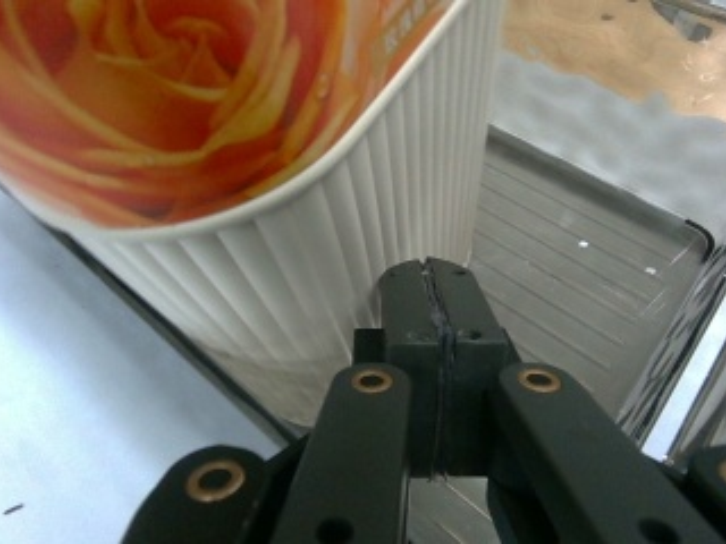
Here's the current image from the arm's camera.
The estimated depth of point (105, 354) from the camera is 18 cm.
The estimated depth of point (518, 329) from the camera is 17 cm.
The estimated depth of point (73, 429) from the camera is 17 cm.
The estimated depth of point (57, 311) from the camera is 19 cm.
